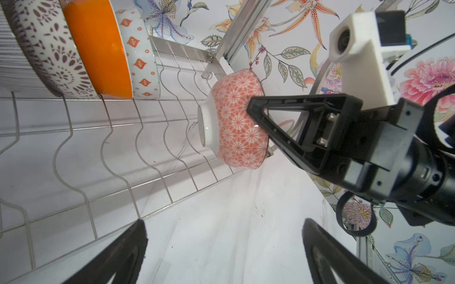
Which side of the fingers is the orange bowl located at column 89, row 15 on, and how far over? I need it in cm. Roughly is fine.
14cm to the left.
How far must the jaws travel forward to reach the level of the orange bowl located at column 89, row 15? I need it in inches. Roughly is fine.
5in.
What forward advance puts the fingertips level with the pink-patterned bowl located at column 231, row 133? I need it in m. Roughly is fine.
0.08m.
